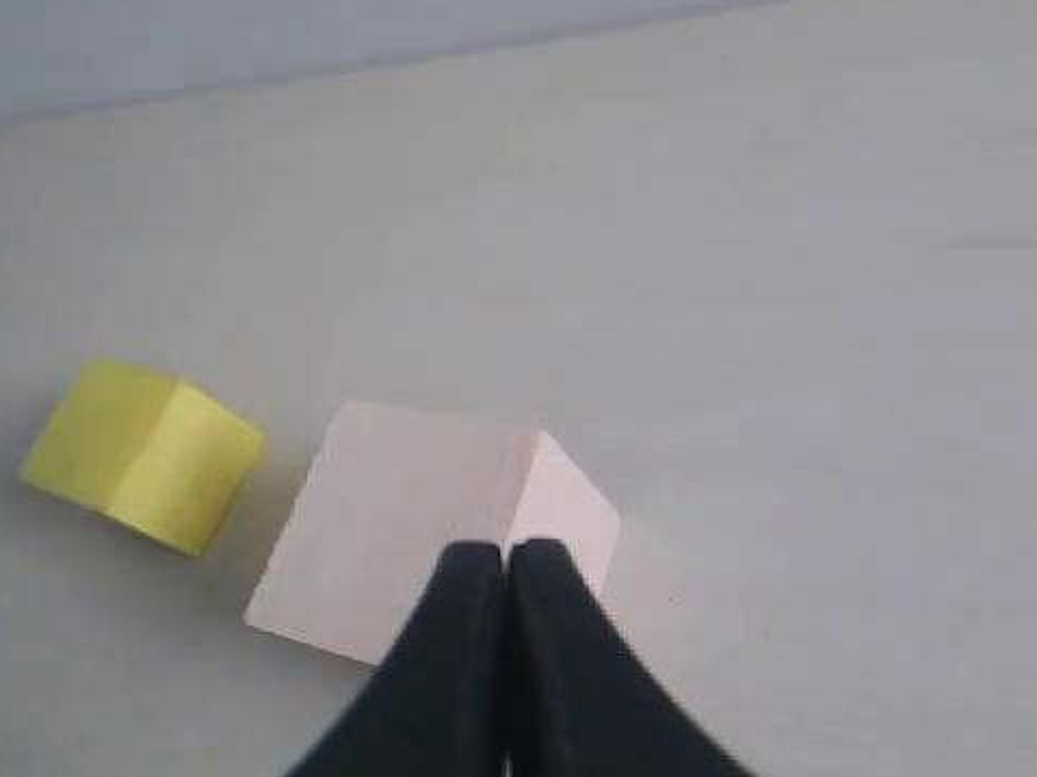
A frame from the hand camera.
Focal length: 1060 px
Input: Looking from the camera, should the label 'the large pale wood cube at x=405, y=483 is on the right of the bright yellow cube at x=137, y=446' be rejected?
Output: no
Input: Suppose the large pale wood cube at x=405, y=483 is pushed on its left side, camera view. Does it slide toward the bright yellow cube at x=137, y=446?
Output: no
